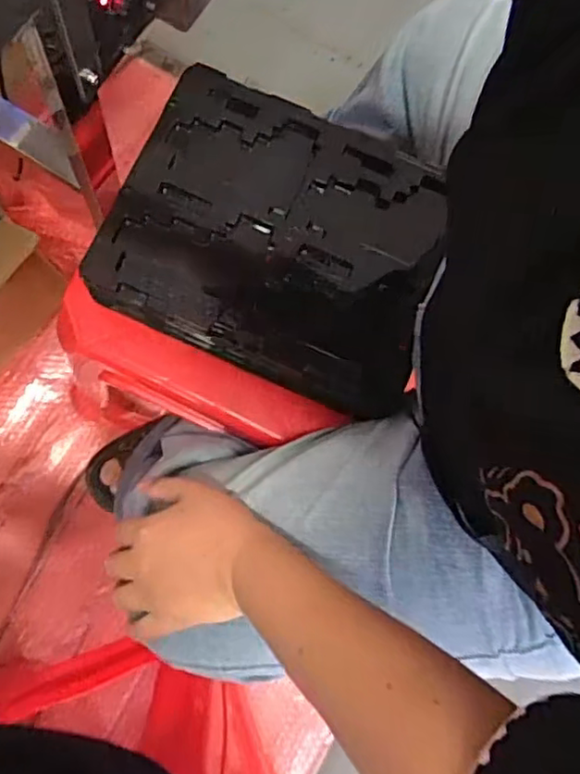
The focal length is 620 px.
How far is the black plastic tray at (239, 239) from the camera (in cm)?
52.3
